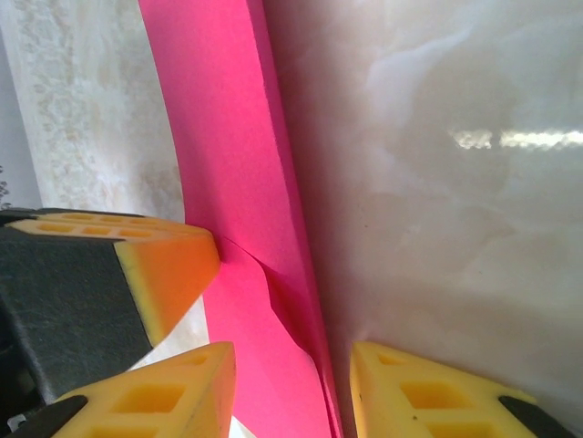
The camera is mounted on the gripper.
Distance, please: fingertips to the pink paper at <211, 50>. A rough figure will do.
0.09 metres
